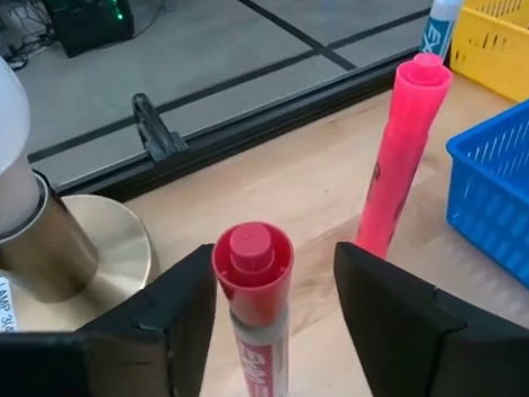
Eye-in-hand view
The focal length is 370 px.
### From the camera's view, which side of the pink marker at <395, 161> faces away from the red-capped marker at <249, 289>, left or right, so a sideways reach there won't hit the red-capped marker at <249, 289>?
[1] right
[2] left
[1]

### If I tell someone standing where the camera is to look right of the pink marker at <395, 161> to find the red-capped marker at <249, 289>, is that correct advice?
[1] yes
[2] no
[2]

### If the red-capped marker at <249, 289> were moved to exactly where the black rail at <235, 136> is, would it look bigger in the photo?
[1] yes
[2] no
[2]

### If you convert top-origin pixel y to y-up coordinates using y' = height - y, which has the smaller y', the red-capped marker at <249, 289> or the black rail at <235, 136>?
[1] the red-capped marker
[2] the black rail
[1]

